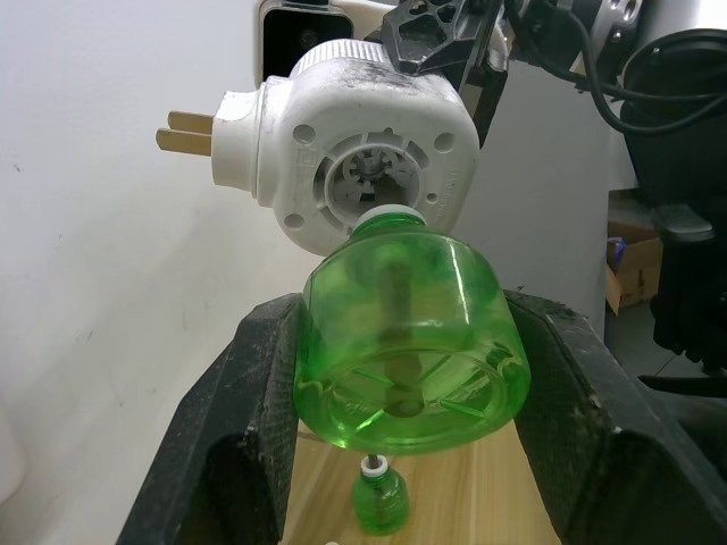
The translucent green plastic bottle at (412, 366) measures 0.04 metres across.
